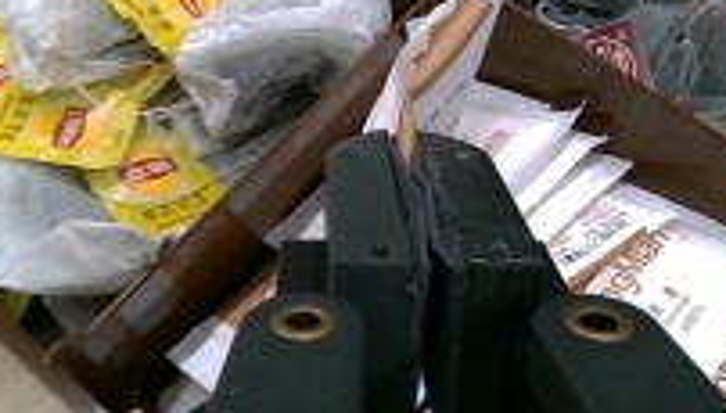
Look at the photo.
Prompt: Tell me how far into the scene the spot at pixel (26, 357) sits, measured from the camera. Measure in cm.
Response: 12.6 cm

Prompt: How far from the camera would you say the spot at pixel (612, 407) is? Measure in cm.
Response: 6.3 cm

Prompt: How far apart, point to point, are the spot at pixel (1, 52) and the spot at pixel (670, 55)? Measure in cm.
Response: 16.3 cm

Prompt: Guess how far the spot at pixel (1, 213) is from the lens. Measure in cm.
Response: 15.2 cm

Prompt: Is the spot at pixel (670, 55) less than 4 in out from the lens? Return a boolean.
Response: false

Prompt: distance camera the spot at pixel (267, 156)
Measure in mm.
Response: 159 mm

